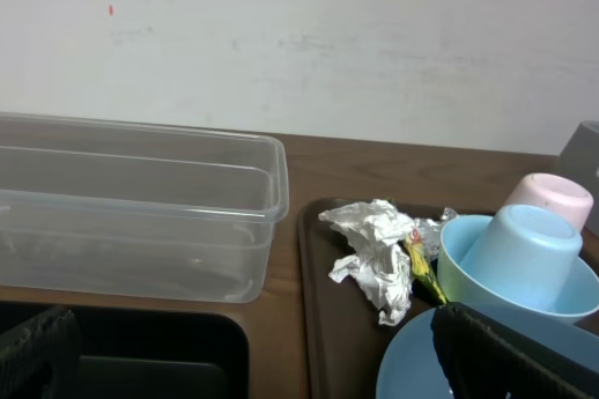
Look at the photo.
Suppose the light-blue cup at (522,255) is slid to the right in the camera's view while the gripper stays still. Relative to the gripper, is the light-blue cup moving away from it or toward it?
away from it
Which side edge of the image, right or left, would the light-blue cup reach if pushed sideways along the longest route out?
left
